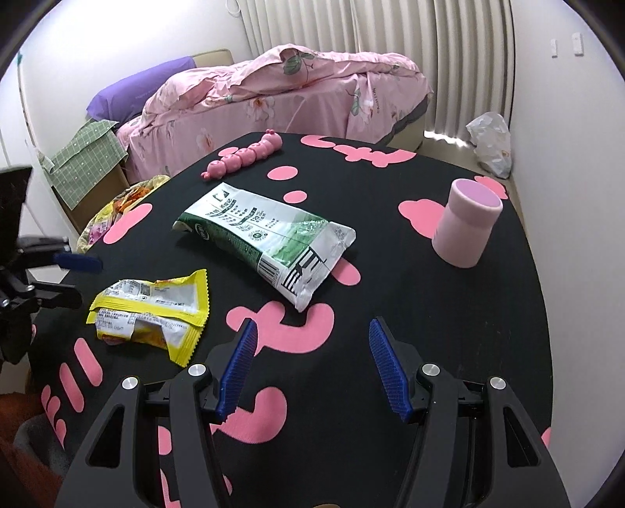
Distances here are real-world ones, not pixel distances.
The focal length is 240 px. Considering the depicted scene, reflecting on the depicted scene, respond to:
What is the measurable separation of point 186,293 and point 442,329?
193 millimetres

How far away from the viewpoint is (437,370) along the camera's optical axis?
0.237 ft

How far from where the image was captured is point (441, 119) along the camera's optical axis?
1.629 meters

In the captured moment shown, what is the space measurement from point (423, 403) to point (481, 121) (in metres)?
1.895

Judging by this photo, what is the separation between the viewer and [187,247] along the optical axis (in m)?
0.221

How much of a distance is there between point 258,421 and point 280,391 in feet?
0.078

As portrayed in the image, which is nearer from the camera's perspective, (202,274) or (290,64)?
(202,274)

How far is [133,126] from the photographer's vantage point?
3.768ft

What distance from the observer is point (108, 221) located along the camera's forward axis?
353 mm

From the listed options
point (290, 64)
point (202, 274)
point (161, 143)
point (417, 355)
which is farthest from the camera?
point (161, 143)

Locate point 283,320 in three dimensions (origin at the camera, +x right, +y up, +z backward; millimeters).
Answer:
(-21, -40, -164)

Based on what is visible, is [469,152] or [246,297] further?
[469,152]

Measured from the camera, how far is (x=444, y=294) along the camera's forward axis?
170 millimetres

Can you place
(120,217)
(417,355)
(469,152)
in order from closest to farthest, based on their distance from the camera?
(417,355), (120,217), (469,152)

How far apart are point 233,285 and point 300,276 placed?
0.061 m

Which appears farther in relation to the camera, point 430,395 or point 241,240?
point 241,240

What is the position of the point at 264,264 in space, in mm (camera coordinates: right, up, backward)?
(-34, -2, -166)

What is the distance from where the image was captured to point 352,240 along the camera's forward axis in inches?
7.58

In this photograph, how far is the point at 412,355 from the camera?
85 mm

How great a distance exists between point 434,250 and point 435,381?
164 millimetres

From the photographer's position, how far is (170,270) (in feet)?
0.656

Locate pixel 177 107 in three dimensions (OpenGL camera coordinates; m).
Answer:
(-0.516, 0.590, -0.673)

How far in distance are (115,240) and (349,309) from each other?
0.992ft
